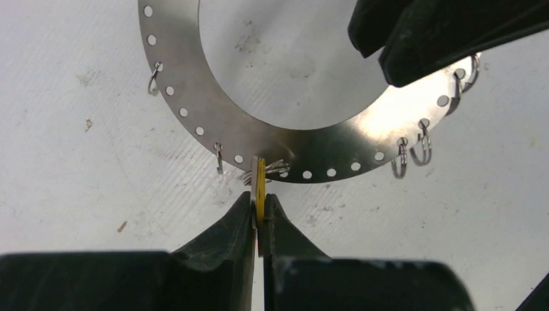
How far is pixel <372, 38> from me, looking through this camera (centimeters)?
~13.8 centimeters
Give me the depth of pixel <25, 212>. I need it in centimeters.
~26.2 centimeters
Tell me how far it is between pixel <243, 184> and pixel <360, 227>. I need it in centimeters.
~11.2 centimeters
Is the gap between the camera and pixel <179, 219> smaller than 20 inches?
yes
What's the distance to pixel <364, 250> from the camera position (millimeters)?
~279 millimeters
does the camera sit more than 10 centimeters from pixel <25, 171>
yes
